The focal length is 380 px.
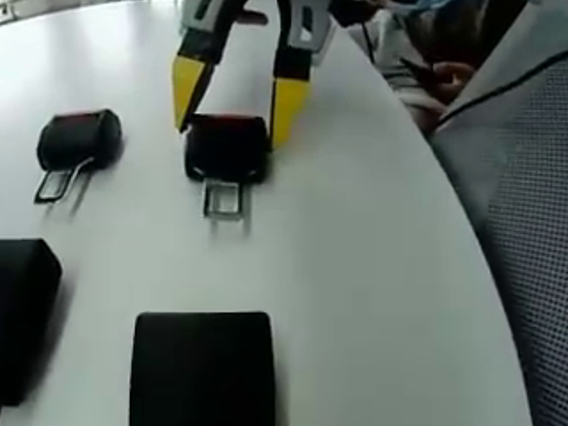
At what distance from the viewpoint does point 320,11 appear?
22.8 centimetres

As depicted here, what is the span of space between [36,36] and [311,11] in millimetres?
471

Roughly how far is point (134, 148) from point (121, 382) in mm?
163

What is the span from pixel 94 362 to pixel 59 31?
54.5 cm

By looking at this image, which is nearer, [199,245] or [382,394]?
[382,394]

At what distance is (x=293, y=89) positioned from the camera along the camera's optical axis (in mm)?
228

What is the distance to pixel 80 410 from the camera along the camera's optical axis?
119 millimetres

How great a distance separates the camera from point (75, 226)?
0.19 meters

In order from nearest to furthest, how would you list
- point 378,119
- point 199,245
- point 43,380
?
point 43,380
point 199,245
point 378,119

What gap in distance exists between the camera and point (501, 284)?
0.705 ft

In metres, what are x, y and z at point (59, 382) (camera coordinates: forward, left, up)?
(0.125, 0.092, -0.069)

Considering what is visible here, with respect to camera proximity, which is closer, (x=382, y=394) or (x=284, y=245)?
(x=382, y=394)

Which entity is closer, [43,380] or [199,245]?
[43,380]

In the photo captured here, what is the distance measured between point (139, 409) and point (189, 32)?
21.8 cm

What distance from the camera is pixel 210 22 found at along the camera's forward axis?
0.729 ft

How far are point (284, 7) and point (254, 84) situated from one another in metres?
0.10

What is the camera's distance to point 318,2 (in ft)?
0.74

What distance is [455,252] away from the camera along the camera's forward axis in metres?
0.22

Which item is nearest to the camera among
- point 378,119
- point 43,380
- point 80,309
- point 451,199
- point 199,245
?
point 43,380

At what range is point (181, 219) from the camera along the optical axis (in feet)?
0.66

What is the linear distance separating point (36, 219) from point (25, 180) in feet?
0.15

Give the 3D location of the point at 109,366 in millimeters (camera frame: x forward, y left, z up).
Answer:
(135, 72, -63)

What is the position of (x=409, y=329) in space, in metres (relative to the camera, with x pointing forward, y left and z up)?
(0.174, -0.064, -0.053)
